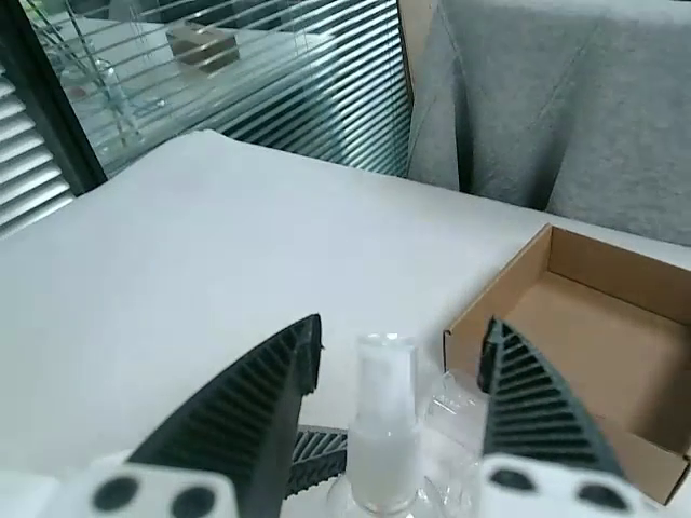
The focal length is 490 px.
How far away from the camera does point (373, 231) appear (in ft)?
1.859

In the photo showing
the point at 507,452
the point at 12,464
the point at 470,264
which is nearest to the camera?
the point at 507,452

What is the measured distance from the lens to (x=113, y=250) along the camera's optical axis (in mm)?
573

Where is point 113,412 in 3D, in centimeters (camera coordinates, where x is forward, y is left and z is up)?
(39.6, 19.5, -12.4)

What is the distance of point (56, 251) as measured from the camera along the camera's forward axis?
1.907 ft

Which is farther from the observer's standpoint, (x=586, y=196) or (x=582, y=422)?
(x=586, y=196)

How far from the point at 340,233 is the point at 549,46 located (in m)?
0.285

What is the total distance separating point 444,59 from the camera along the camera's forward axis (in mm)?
560

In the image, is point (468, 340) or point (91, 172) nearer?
point (468, 340)

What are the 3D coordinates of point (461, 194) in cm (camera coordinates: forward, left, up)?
(60.7, -13.4, 8.1)

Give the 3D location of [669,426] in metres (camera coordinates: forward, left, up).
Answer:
(0.346, -0.224, -0.119)

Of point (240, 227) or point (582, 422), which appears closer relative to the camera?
point (582, 422)

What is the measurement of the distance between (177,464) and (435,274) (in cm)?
43.4

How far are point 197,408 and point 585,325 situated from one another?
0.407 meters

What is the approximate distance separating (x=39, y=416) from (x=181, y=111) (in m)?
0.593

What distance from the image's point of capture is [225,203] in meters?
0.632

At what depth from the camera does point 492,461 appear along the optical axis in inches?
3.08

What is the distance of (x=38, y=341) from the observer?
18.34 inches

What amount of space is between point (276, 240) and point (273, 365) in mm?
463

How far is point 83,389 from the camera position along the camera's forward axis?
0.418m

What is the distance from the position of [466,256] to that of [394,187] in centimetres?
16.2

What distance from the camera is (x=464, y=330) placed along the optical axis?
383 millimetres

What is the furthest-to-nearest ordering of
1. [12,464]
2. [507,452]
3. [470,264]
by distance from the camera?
[470,264] → [12,464] → [507,452]
